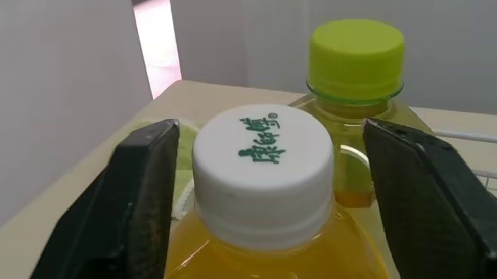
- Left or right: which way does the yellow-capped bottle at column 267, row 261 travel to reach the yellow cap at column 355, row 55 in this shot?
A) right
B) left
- A)
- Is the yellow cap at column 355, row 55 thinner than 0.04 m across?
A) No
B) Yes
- B)
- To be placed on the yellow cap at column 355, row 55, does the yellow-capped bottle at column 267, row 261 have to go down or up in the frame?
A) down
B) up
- B)
